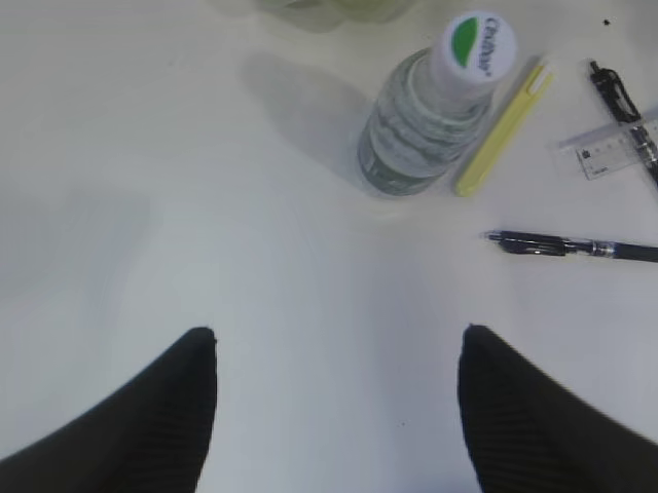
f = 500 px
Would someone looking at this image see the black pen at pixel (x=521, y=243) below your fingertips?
No.
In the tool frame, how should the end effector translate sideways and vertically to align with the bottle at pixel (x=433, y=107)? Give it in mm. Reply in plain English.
Aligning the claw with the bottle at pixel (x=433, y=107) in the tool frame takes 44 millimeters right and 42 millimeters up.
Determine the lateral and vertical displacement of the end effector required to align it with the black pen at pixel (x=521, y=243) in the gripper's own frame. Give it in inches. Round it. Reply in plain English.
The in-plane displacement from the gripper axis to the black pen at pixel (x=521, y=243) amounts to 5 inches right and 3 inches down.
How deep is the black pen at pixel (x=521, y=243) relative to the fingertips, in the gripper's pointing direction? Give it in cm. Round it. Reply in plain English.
In the pointing direction, the distance still to close between the jaws and the black pen at pixel (x=521, y=243) is 24 centimeters.
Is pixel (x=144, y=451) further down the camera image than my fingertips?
Yes.
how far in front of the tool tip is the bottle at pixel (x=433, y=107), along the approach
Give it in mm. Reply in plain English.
In the pointing direction, the distance still to close between the jaws and the bottle at pixel (x=433, y=107) is 135 millimeters.
